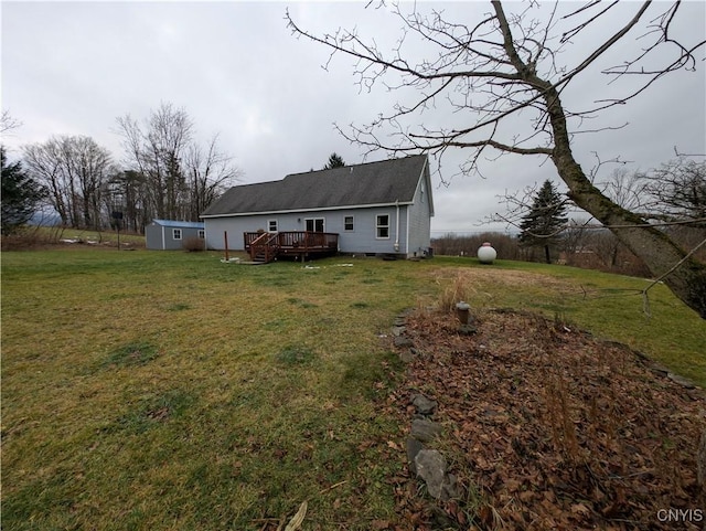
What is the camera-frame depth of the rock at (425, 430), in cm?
206.2
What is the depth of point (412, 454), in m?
1.89
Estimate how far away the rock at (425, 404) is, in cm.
237.3
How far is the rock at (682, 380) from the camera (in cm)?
283.4
